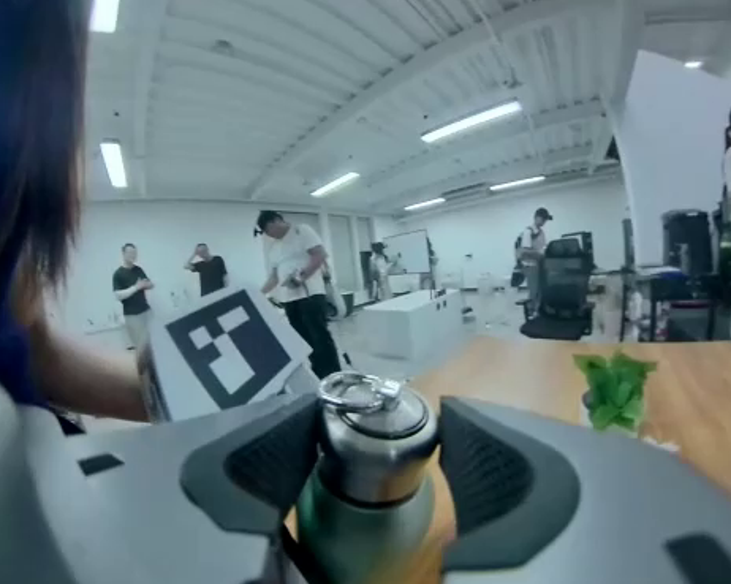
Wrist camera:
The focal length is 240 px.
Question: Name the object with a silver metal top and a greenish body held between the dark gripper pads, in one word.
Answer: bottle

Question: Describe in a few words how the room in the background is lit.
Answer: brightly, by ceiling strip lights

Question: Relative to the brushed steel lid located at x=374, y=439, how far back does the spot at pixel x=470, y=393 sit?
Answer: approx. 48.2 centimeters

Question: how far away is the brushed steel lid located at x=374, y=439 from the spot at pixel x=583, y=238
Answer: approx. 321.8 centimeters

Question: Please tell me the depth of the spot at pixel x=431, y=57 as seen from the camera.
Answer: approx. 136.6 centimeters

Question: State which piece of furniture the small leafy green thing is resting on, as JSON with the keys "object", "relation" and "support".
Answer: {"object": "green plant", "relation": "on", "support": "wooden table"}

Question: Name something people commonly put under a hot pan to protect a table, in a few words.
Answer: a trivet or heat mat

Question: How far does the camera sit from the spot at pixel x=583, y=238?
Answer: approx. 206.3 centimeters

